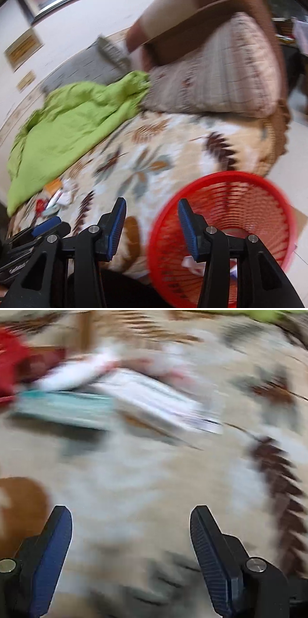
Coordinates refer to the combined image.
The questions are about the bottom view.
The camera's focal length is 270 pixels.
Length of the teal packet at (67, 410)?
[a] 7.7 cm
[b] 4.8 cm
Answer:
a
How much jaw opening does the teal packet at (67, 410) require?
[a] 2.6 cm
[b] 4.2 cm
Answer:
a
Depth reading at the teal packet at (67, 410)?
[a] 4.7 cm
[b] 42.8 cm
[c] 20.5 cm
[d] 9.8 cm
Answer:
c
